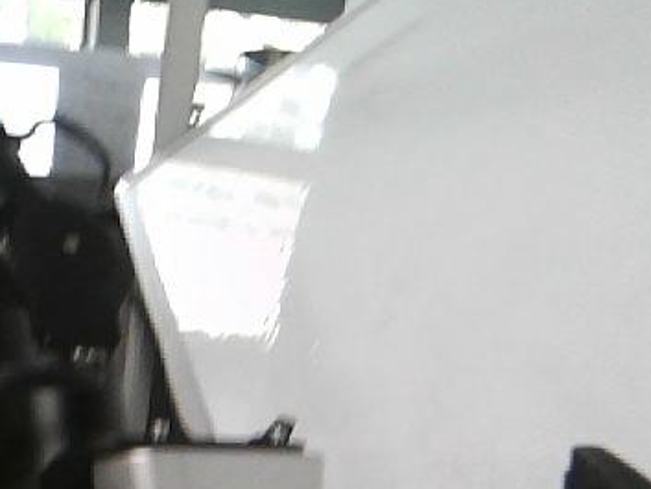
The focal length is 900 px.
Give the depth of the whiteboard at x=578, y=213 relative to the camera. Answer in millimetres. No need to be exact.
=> 517mm
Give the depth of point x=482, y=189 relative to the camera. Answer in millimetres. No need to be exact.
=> 582mm
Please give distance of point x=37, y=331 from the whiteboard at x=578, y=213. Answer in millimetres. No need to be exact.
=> 320mm
